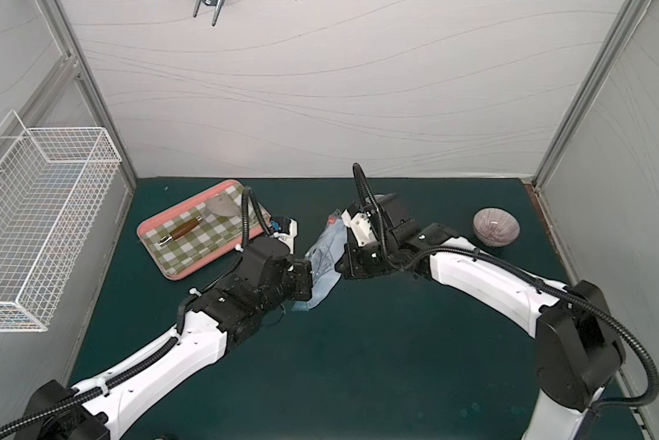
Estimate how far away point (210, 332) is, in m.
0.552
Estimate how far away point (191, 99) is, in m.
1.054
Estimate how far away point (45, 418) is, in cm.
41.8
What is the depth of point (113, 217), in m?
1.180
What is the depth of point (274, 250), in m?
0.630
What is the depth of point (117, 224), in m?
1.183
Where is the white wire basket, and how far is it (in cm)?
(37, 194), 77.0 cm
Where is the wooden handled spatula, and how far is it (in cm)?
(221, 203), 115.7 cm
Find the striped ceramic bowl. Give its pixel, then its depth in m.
(495, 227), 1.116 m
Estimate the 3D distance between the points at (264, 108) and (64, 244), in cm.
60.0
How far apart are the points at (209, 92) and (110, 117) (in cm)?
26.7
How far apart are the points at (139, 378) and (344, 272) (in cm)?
40.5
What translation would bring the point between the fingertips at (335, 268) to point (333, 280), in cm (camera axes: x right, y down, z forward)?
-0.5, 2.4, -1.1
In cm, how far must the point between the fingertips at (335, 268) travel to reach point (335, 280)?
3.2
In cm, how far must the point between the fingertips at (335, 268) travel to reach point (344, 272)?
9.6
